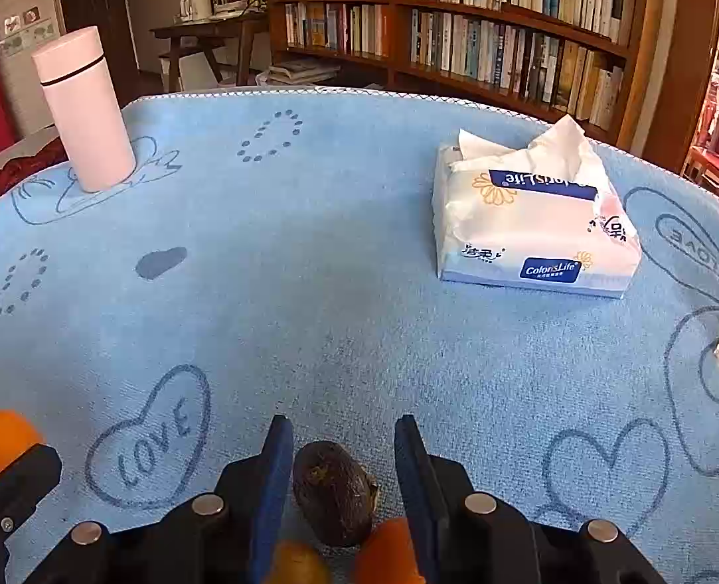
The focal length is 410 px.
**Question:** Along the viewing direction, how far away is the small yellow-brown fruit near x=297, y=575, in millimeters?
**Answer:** 113 mm.

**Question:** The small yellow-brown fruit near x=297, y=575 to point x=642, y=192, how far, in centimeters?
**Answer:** 37.6 cm.

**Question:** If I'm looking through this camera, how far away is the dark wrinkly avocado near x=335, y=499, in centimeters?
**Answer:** 11.4 cm.

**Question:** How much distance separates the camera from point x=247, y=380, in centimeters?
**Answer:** 18.9 cm.

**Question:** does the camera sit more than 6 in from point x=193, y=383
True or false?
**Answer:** True.

